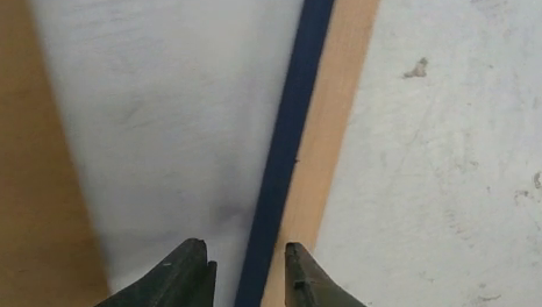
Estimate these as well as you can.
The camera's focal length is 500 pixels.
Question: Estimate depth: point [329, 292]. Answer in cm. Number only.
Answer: 9.8

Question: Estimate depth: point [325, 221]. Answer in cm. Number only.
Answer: 18.6

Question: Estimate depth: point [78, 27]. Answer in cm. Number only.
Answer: 13.2

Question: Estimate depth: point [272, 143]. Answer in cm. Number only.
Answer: 16.7

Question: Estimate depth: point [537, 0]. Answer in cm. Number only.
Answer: 20.0

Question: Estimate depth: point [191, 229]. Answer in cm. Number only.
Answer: 16.3

